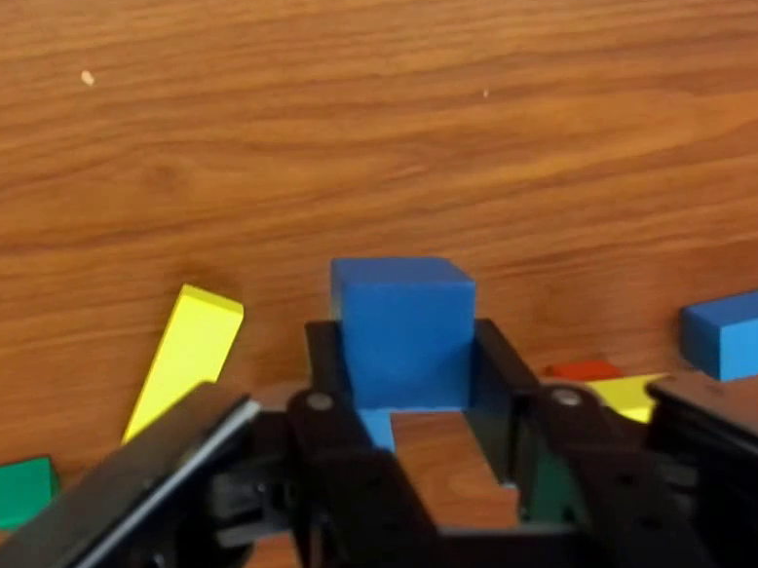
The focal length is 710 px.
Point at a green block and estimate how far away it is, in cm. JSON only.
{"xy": [21, 480], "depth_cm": 34.2}
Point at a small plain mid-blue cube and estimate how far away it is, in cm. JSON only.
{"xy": [402, 297], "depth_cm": 16.2}
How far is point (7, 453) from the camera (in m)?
0.346
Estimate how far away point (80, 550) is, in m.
0.089
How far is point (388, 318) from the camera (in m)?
0.162
